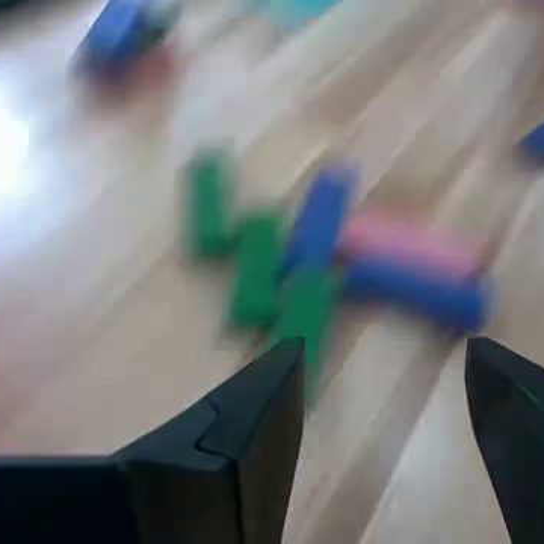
Q: After a horizontal flip of the picture, which one should I tell a viewer is the leftmost, the blue block at pixel (x=452, y=302) or the green block at pixel (x=254, y=309)?
A: the blue block
Q: Told to pick the object farther right in the photo, which should the robot choose: the pink block at pixel (x=378, y=234) or the green block at pixel (x=254, y=309)?
A: the pink block
